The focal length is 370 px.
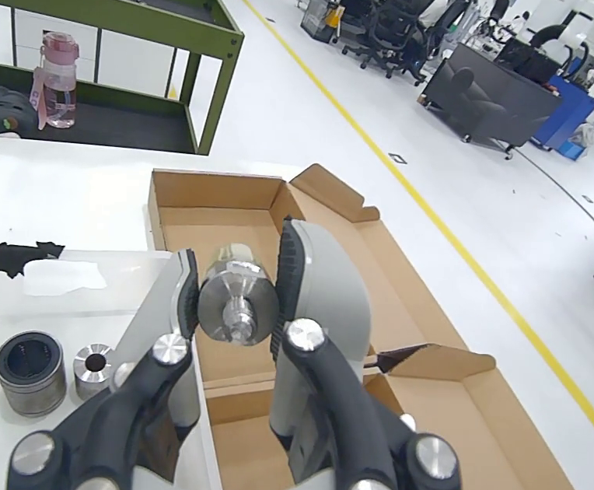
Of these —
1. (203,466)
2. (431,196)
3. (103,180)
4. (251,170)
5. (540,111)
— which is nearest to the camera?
(203,466)

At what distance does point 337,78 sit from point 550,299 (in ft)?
8.046

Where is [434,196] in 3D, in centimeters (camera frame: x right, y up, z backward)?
(86.1, 30.5, -247.9)

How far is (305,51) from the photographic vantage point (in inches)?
144.69

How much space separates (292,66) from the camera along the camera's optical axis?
10.536ft

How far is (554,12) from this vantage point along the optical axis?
3276mm

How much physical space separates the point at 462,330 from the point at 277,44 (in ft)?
10.011

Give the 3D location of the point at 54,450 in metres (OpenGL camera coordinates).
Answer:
(-0.047, -0.040, -0.064)

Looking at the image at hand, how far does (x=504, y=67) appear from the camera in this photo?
3.409 m

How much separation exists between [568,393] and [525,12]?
3.315 meters

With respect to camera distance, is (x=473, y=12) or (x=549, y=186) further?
(x=473, y=12)

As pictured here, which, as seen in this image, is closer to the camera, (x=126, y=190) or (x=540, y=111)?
(x=126, y=190)

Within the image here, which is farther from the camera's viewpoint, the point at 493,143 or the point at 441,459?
the point at 493,143

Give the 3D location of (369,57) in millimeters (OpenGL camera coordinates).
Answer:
(779, 2049, -4189)

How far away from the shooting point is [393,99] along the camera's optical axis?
370.8cm

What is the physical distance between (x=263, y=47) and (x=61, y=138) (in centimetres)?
285.6

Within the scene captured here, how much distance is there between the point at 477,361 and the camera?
538mm

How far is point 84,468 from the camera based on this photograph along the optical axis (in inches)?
2.28

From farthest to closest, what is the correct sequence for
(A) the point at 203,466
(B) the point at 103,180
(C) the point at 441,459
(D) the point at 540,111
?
(D) the point at 540,111, (B) the point at 103,180, (A) the point at 203,466, (C) the point at 441,459

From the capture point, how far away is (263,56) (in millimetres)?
3135

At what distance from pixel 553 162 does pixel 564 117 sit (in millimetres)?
584

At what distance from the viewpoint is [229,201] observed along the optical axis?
23.37 inches

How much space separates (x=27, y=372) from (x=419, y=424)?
1.282ft
